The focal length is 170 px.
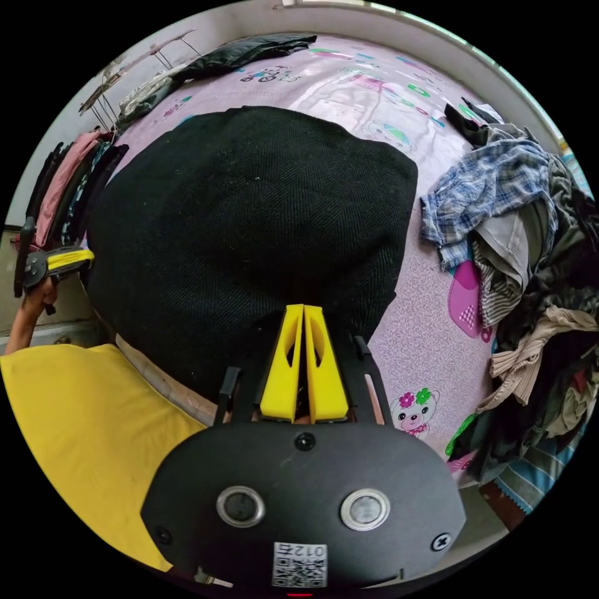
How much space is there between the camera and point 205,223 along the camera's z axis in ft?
0.541

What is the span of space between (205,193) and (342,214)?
0.166 meters

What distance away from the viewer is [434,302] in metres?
0.263

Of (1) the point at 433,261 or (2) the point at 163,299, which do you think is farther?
(1) the point at 433,261

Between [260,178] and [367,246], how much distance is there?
0.150 meters

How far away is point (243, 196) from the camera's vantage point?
170 mm

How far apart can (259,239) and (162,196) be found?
17.6 centimetres

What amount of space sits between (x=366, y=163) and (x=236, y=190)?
18.8 cm

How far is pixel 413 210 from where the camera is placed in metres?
0.259

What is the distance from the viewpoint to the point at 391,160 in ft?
0.643

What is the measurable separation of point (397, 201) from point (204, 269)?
0.253 meters

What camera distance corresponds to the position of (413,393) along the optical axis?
0.269m

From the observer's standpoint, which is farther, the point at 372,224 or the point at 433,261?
the point at 433,261

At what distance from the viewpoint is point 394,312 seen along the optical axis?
26.9cm

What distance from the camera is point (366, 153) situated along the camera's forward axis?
7.78 inches

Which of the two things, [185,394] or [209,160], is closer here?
[209,160]

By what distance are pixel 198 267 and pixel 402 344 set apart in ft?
1.058

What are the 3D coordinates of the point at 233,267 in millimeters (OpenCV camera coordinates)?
(-69, -39, 169)

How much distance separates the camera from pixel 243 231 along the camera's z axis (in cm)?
16.5

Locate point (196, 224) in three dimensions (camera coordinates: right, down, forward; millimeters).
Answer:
(-119, -91, 166)

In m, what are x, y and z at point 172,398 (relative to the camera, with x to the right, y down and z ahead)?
(-0.274, 0.199, 0.282)
